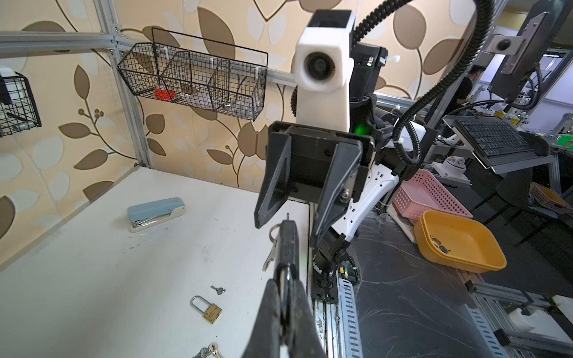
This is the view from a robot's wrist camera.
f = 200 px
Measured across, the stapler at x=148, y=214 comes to 7 centimeters.
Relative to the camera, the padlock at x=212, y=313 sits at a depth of 45 centimeters.
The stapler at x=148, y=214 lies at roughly 58 centimeters from the camera.
